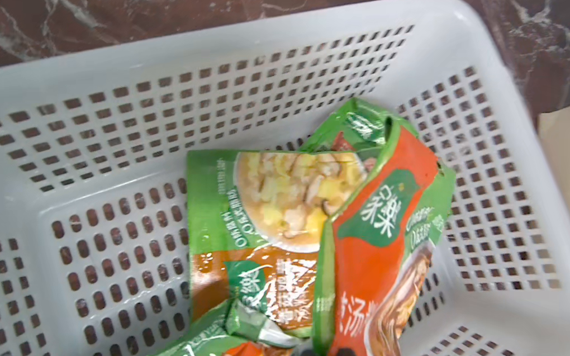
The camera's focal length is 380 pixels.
In this image, the depth of the basket near (x=138, y=50) is roughly 18.5 cm.
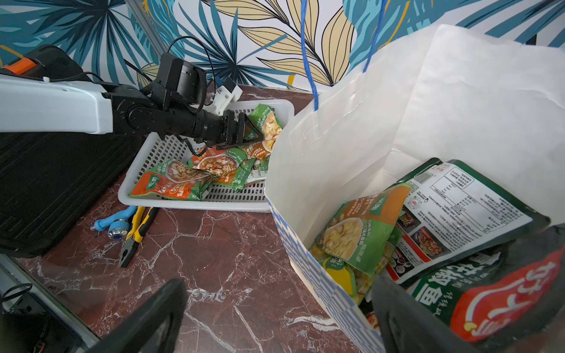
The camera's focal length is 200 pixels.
In this image, the depth of pixel (x=77, y=105) is roughly 25.3 cm.
